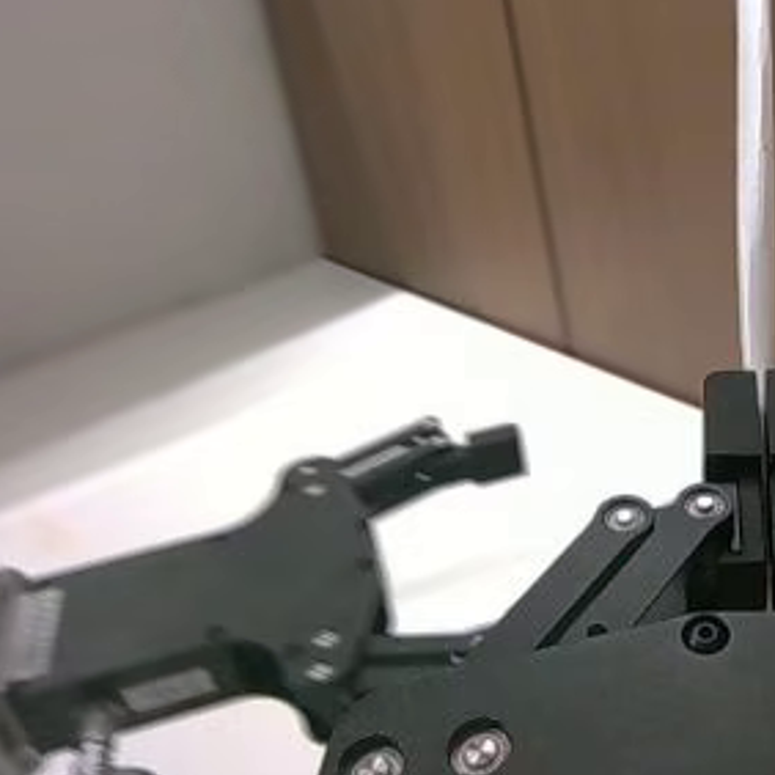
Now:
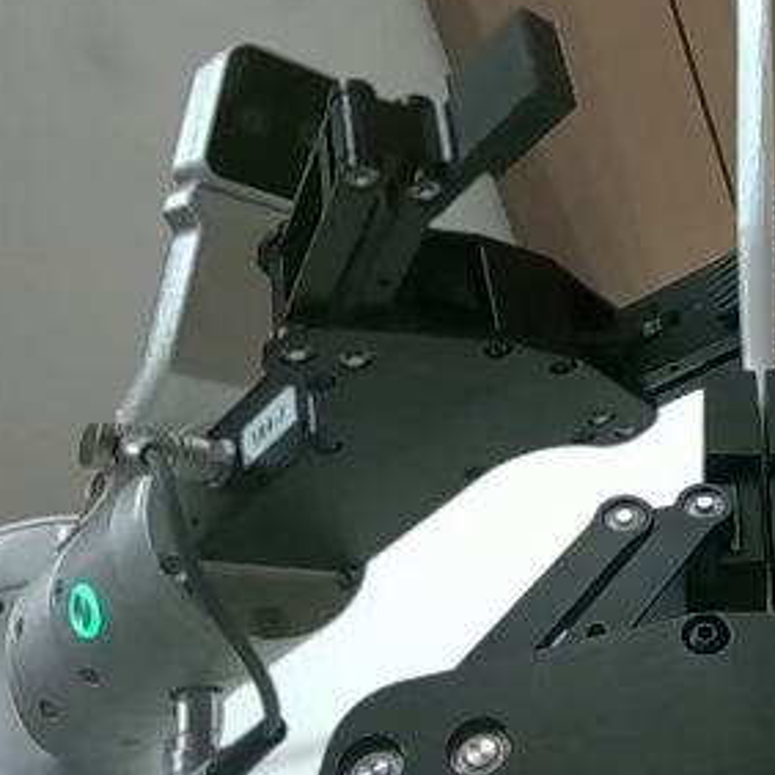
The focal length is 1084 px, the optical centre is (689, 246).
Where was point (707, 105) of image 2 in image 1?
[524, 70]
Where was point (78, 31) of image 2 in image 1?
out of view
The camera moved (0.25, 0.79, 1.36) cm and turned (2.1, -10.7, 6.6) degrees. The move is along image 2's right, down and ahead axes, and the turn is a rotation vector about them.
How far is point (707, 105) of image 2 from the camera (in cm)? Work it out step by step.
Same point in image 1: (524, 70)
Lens distortion: small
Corrected for the turn = (524, 70) rotated by (-2.1, 10.7, -6.6) degrees = (711, 121)
Shift in y = 121 − 105 = 16 px
Pixels from centre = 121 − 246 = -125 px
Depth = (focal length × move down − pixels from centre × move ahead) ÷ shift = (1084 × 0.79 − (-125) × 1.36) ÷ 16 = (856.36 − (-170)) ÷ 16 = 1026.36 ÷ 16 = 64.1 cm
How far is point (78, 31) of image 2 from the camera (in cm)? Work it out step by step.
Same point in image 1: out of view, so can't triangulate
Estimated depth ≈ 80.4 cm
